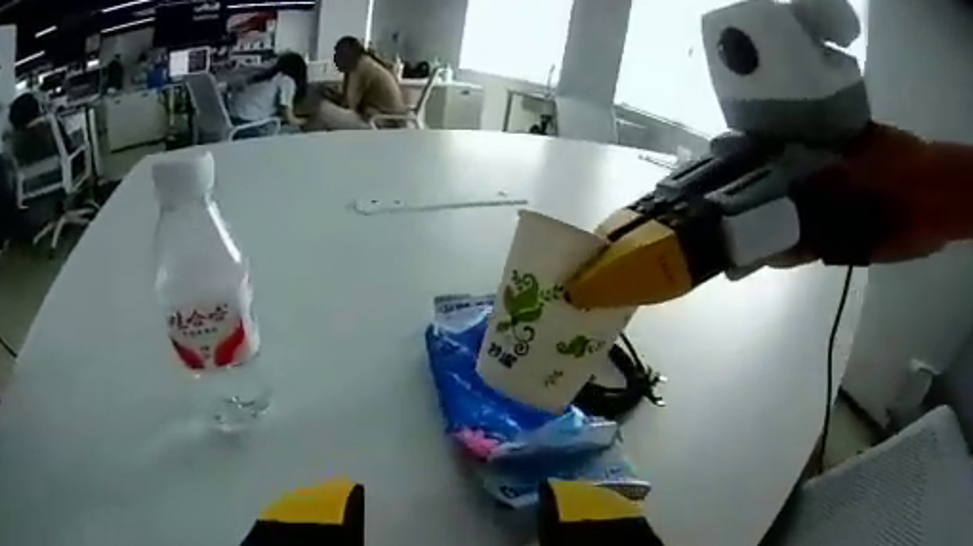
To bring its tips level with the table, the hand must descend 4.0 inches.
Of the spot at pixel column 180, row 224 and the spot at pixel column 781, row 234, the spot at pixel column 781, row 234 is higher.
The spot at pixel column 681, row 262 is 6.5 inches above the table.
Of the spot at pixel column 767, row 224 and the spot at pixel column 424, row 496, the spot at pixel column 767, row 224 is higher.
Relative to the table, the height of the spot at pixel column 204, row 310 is 4.0 inches.
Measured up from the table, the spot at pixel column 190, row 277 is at 4.7 inches.
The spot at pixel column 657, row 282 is 6.1 inches above the table.
